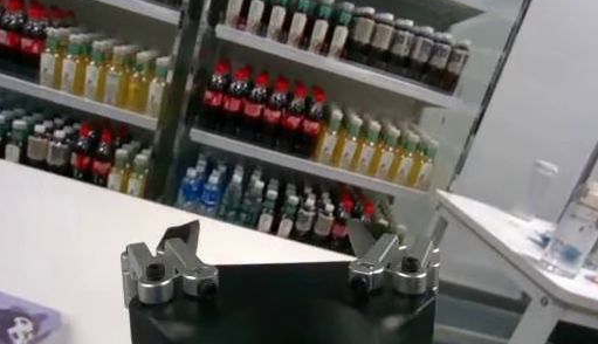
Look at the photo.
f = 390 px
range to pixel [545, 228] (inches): 48.8
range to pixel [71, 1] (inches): 56.7
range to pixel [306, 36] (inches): 52.7
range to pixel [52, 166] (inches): 52.3
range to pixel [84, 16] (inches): 57.3
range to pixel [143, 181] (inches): 53.8
